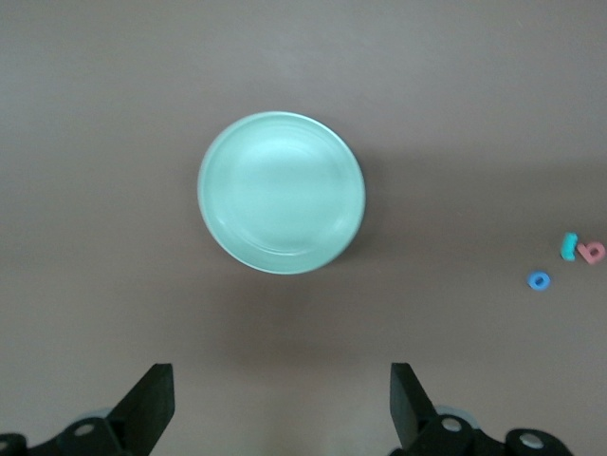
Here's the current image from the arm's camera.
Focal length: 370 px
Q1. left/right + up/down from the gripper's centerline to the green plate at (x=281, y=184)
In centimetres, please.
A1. 2.1 cm to the left, then 9.5 cm up

